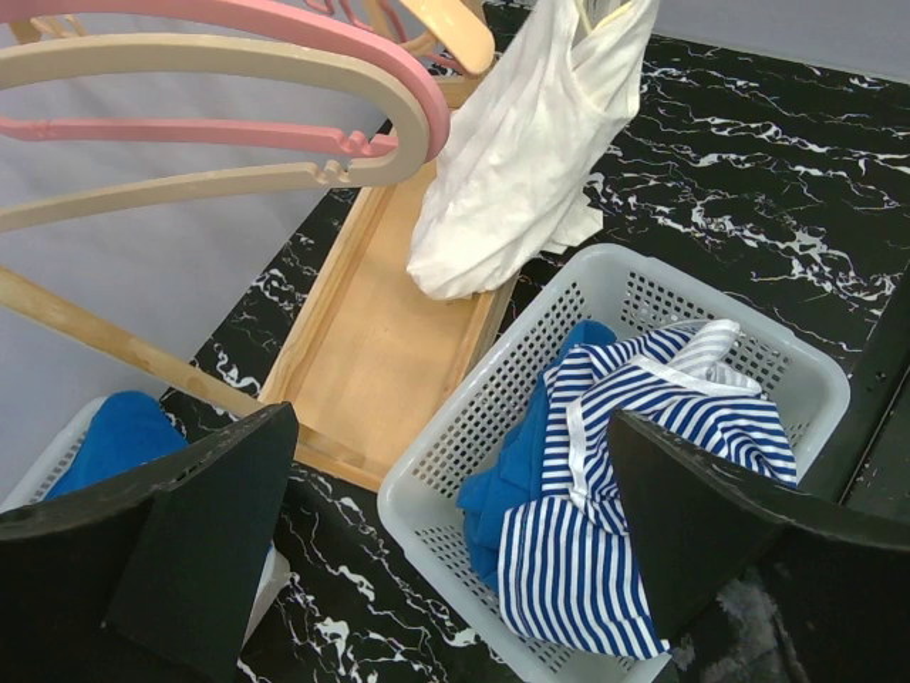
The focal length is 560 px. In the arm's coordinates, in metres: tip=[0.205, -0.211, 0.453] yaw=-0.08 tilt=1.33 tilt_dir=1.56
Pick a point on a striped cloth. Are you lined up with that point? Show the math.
Striped cloth: pixel (570, 582)
Going straight down, the gripper lands at: (566, 544)
Error right in the picture ≈ 0.002 m
Error up in the picture ≈ -0.027 m
Picture right, in the arm's axes = (cos(yaw), sin(yaw)) = (cos(-0.08), sin(-0.08)) = (0.997, -0.080)
Picture up, in the arm's axes = (-sin(yaw), cos(yaw)) = (0.080, 0.997)
Move = error right * picture right + error up * picture up = 0.002 * (0.997, -0.080) + (-0.027) * (0.080, 0.997) = (0.000, -0.027) m
Target = tip + move = (0.205, -0.211) + (0.000, -0.027) = (0.205, -0.238) m
Distance to move = sqrt(0.000^2 + (-0.027)^2) = 0.027 m
Lined up (within 0.02 m)? 0.027 >= 0.02, so no
